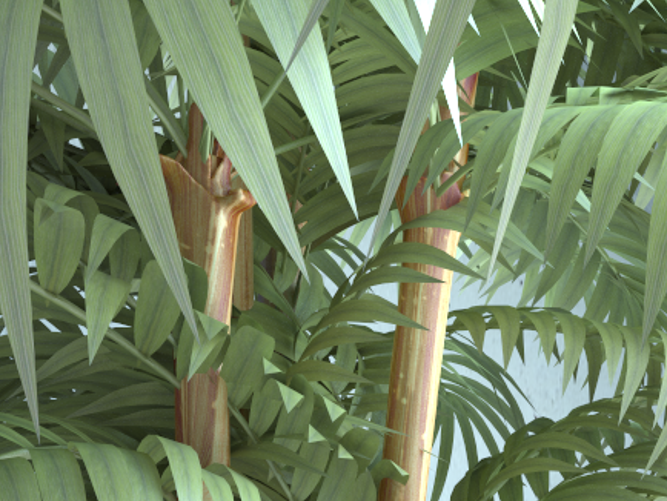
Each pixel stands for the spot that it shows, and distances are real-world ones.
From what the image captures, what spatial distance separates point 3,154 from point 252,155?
46mm

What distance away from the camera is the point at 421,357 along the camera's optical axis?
645 millimetres

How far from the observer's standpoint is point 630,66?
77cm

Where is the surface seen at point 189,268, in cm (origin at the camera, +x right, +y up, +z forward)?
(-6, -1, 56)

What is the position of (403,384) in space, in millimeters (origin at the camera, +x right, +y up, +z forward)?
(33, -64, 645)

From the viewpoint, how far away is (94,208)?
1.81 feet

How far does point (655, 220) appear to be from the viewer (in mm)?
350

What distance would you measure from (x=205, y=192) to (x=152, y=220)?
13.8 inches

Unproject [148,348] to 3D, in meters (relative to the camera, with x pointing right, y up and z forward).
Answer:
(-0.08, -0.04, 0.60)

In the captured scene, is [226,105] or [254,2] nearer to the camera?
[226,105]

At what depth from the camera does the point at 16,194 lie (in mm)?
248

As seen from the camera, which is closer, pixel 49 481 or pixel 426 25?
pixel 426 25

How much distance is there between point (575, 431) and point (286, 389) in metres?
0.29

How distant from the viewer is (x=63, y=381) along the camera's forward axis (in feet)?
2.20

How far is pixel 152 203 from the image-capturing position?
0.82ft

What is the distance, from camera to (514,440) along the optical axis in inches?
30.0

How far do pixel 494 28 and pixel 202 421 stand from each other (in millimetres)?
214

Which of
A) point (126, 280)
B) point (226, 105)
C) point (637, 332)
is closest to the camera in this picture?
point (226, 105)

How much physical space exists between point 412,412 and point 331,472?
0.16 ft

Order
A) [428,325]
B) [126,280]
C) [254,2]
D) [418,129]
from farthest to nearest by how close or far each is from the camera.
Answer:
[428,325] → [126,280] → [254,2] → [418,129]

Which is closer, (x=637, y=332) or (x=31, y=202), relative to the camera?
(x=31, y=202)

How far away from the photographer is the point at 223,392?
2.01 feet

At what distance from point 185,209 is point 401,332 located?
12 centimetres
